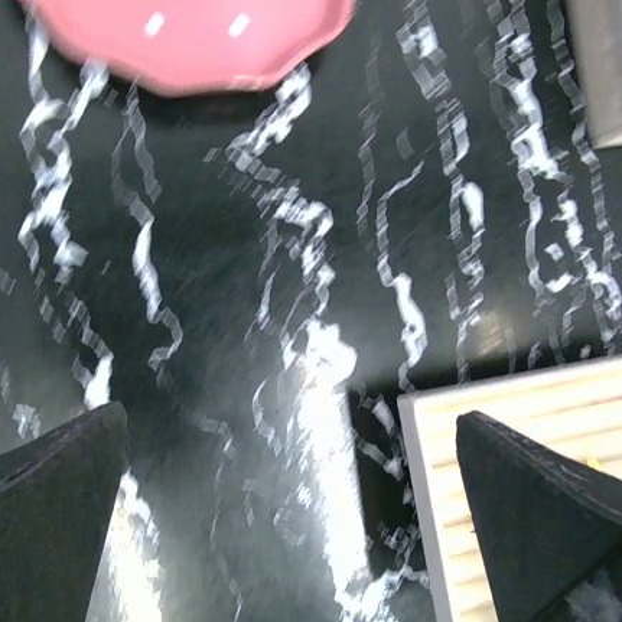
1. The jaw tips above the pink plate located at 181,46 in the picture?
No.
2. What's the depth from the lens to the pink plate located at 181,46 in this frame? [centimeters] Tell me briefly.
Maybe 29.1 centimetres.
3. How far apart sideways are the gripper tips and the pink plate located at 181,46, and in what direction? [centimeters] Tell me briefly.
6.2 centimetres left.
